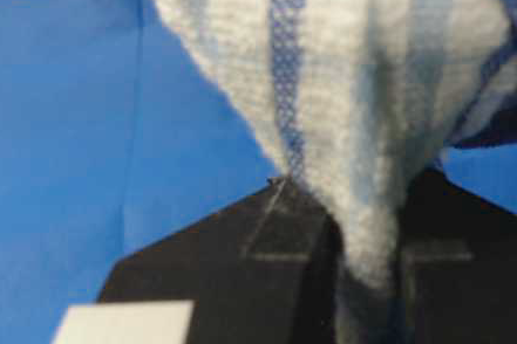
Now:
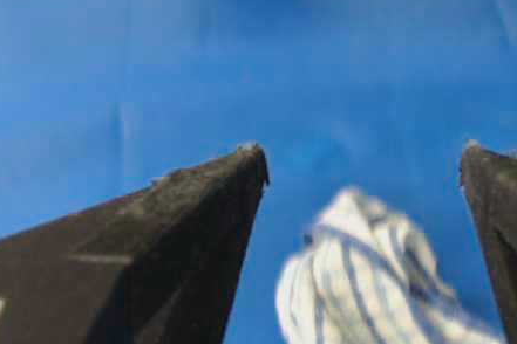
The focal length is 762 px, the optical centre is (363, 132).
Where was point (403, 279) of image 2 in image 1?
out of view
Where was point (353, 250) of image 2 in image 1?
out of view
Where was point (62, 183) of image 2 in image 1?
[50, 318]
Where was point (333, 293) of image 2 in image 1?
out of view
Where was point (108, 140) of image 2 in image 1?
[109, 257]
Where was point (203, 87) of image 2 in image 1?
[229, 179]
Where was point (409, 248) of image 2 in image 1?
out of view
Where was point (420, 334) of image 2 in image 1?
out of view
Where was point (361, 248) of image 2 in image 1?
out of view
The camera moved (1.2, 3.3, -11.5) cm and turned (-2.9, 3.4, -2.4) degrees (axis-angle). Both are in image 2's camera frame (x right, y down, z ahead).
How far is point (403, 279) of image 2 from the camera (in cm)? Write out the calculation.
In image 1: out of view, so can't triangulate
Depth ~ 38.8 cm
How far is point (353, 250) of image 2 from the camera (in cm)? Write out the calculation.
In image 1: out of view, so can't triangulate
Depth ~ 39.1 cm
